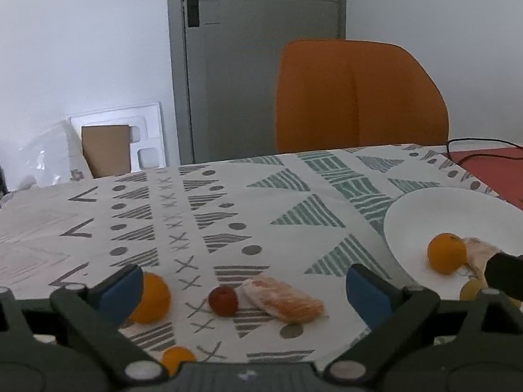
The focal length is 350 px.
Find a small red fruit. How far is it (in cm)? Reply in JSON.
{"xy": [223, 300], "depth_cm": 25.7}
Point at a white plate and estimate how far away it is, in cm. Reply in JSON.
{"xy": [470, 210], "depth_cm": 33.3}
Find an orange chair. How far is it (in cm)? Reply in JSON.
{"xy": [358, 98], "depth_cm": 80.1}
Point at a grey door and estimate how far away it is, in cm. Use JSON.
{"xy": [260, 14], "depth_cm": 151.4}
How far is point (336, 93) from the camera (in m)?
0.767
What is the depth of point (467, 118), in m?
0.976
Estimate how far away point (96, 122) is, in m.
1.545
